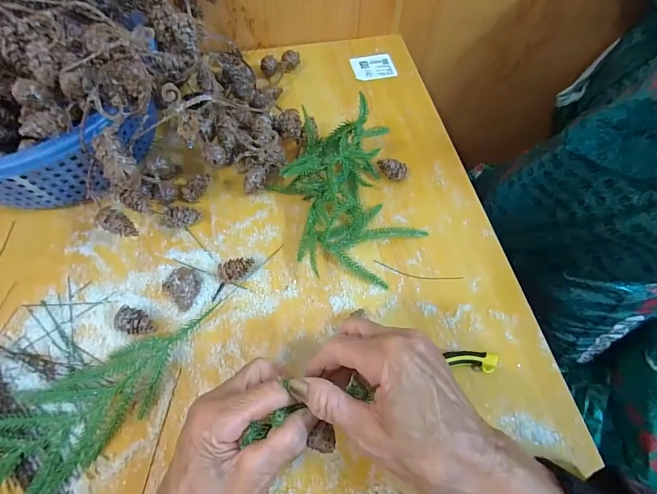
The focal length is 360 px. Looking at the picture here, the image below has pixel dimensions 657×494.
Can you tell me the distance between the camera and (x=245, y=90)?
1.405 feet

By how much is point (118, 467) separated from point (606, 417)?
0.67m

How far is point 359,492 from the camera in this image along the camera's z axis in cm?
28.0

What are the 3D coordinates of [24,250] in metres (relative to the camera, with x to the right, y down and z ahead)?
(-0.316, 0.003, 0.373)

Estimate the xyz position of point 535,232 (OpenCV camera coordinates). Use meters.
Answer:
(0.296, -0.021, 0.511)

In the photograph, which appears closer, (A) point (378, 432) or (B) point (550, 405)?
(A) point (378, 432)

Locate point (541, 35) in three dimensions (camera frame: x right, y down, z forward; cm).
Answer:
(35.5, -35.2, 59.7)

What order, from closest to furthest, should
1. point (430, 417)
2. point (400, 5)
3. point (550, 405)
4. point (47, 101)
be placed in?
point (430, 417) → point (47, 101) → point (550, 405) → point (400, 5)

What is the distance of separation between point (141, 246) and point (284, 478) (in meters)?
0.26

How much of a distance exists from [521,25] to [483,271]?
46.0cm

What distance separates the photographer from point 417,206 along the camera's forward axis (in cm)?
40.3

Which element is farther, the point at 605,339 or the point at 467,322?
the point at 605,339

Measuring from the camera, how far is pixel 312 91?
49.6cm

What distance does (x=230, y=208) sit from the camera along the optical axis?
1.308 feet

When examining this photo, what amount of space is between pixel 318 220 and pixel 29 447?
30.4 cm

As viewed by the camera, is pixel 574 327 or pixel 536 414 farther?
pixel 574 327

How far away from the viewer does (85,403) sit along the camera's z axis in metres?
0.30

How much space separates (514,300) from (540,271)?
21.6cm

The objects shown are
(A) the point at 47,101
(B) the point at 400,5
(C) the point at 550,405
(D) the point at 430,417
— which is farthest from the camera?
(B) the point at 400,5

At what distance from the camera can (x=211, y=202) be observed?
40.3 centimetres

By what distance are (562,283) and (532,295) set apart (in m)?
0.05

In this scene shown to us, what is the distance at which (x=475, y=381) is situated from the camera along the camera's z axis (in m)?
0.32

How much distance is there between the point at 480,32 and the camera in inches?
22.77
